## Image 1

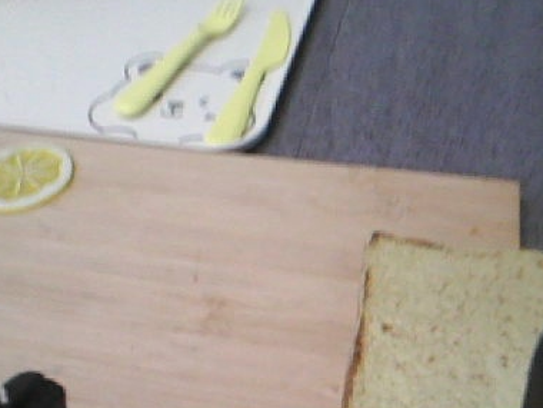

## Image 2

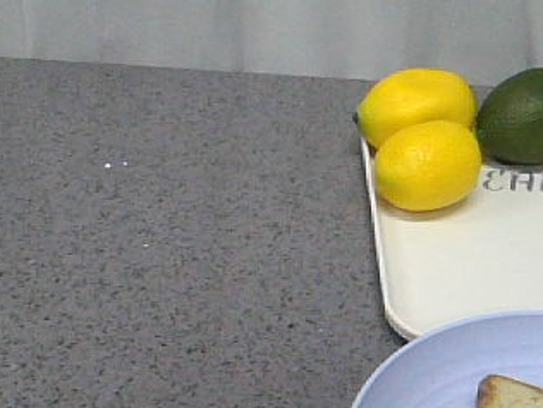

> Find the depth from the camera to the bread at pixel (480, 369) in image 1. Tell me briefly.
29.3 cm or so.
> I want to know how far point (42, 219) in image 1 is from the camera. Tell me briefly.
About 38.9 cm from the camera.
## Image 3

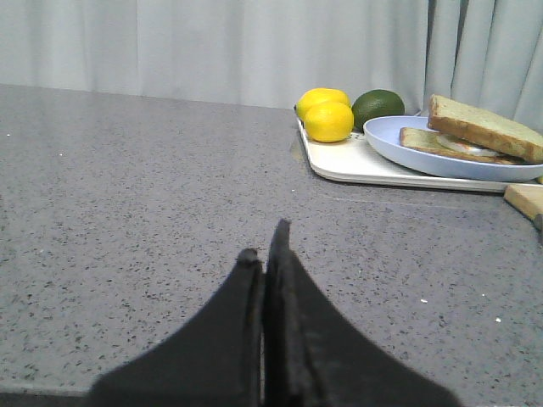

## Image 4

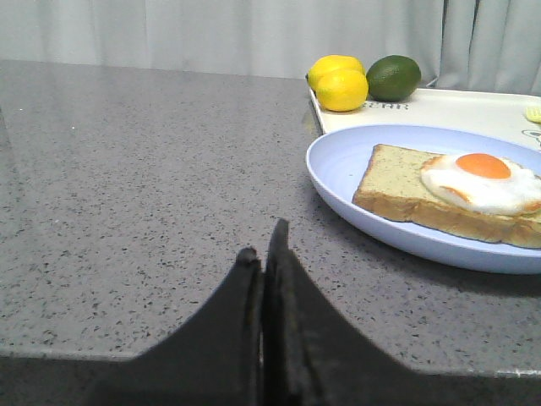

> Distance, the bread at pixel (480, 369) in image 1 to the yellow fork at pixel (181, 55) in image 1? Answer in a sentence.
My estimate is 30.9 cm.
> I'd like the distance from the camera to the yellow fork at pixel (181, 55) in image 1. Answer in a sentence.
Its depth is about 49.9 cm.
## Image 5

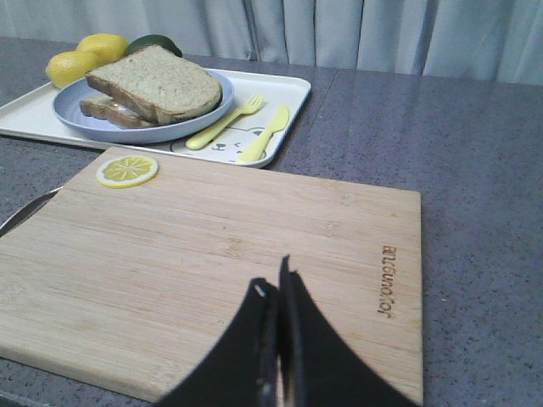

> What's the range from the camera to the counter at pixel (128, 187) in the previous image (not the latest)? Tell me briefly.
About 33.3 cm from the camera.
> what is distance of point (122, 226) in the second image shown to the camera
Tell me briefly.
About 52.5 cm from the camera.
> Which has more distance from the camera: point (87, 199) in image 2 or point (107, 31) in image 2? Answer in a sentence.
Point (107, 31) in image 2 is the more distant one.
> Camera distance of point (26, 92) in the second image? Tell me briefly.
Roughly 69.1 cm from the viewpoint.
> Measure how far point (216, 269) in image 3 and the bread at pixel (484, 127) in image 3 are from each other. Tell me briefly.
Somewhere around 36.0 cm.
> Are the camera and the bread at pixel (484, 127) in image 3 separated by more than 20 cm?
yep
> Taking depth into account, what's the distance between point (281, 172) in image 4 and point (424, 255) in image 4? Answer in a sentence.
I'd say 16.3 cm.
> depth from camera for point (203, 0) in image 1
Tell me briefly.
Estimated at 56.5 cm.
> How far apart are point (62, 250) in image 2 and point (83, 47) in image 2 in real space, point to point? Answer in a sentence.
That's roughly 29.0 cm.
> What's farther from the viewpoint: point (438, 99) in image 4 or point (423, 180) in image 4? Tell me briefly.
Probably point (438, 99) in image 4.
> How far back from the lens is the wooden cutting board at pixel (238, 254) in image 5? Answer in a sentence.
Its depth is about 32.2 cm.
